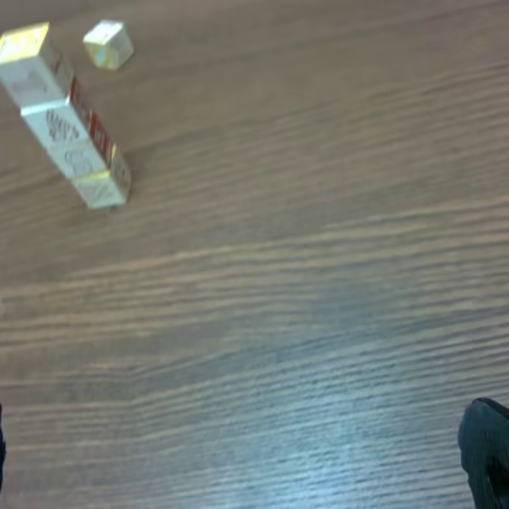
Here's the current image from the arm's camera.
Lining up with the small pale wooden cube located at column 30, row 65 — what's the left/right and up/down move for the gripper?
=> Left: 114 millimeters / up: 61 millimeters
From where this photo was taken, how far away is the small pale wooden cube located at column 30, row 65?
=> Around 243 millimeters
